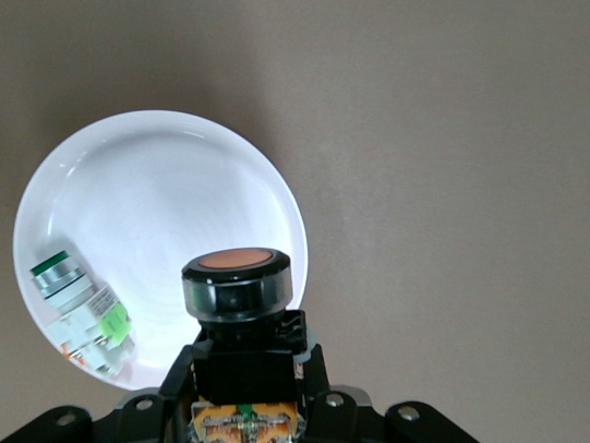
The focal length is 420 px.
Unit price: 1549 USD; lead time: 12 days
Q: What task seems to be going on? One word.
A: Sorting
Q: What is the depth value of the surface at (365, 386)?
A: About 30.6cm
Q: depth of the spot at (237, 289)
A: About 12.3cm
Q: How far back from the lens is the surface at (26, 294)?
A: About 25.6cm
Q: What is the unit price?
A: 1549 USD
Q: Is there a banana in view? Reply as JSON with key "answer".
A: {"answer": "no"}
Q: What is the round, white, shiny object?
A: A plate
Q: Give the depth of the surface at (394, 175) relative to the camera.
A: About 27.7cm
